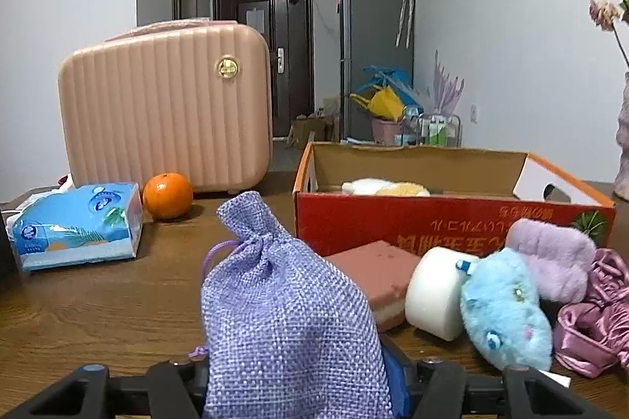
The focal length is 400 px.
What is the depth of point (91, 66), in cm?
43.5
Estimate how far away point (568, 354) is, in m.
0.218
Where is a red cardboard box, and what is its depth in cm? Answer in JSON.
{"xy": [447, 221], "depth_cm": 32.4}
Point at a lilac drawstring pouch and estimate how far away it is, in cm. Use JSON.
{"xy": [288, 331], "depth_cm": 11.3}
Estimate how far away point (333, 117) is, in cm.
415.3
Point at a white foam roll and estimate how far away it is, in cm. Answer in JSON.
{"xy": [437, 291], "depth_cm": 23.3}
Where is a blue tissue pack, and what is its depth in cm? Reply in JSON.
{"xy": [78, 225], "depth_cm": 34.4}
